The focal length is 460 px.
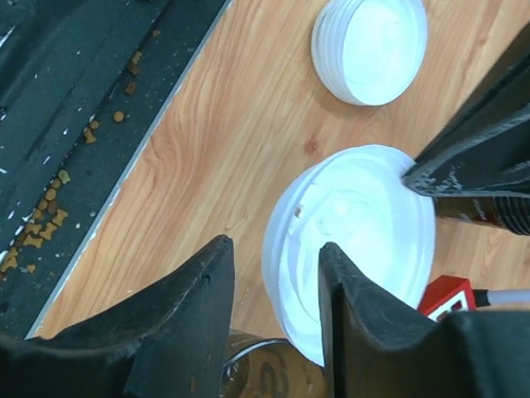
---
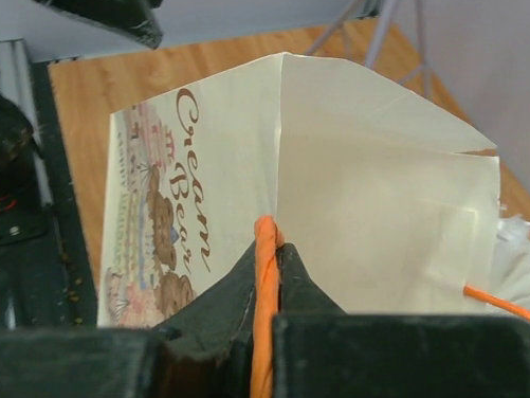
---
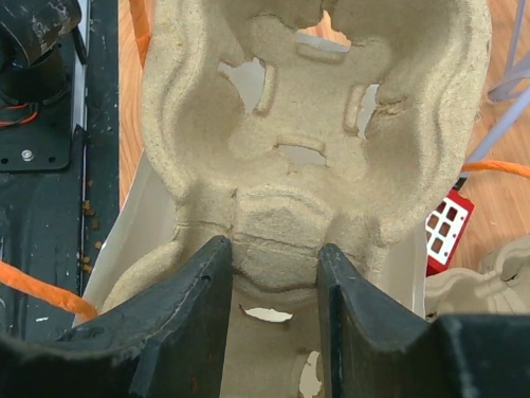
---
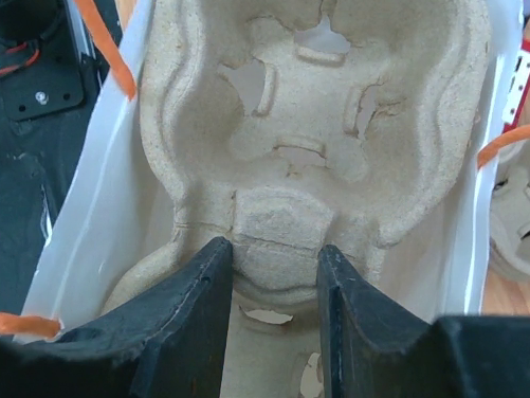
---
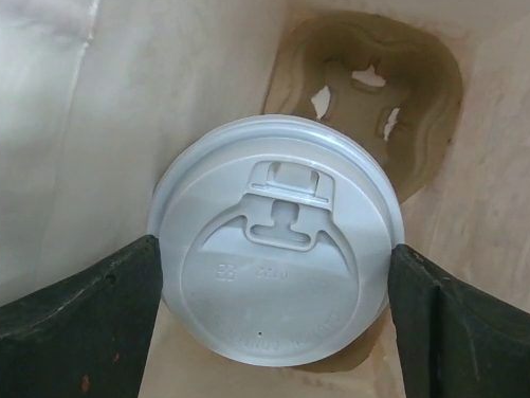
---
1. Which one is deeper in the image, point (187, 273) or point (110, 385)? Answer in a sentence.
It's point (187, 273).
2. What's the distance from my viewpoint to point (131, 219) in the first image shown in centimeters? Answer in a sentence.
It's roughly 30.2 cm from the lens.
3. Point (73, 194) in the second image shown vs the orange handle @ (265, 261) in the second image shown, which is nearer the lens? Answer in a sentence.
The orange handle @ (265, 261) in the second image shown is nearer.
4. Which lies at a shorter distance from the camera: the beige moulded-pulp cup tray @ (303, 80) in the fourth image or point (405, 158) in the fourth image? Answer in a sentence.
Point (405, 158) in the fourth image is closest.
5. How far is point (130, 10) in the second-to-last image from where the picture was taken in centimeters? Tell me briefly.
About 44.6 cm from the camera.
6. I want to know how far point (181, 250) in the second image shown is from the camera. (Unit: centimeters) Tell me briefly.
Depth: 21.7 cm.
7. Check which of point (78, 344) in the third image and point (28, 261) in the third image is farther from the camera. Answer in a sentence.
Point (28, 261) in the third image sits farther back.
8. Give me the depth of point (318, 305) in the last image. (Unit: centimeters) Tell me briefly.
About 14.9 cm.
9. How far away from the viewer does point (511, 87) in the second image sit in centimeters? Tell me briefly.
74.6 cm.
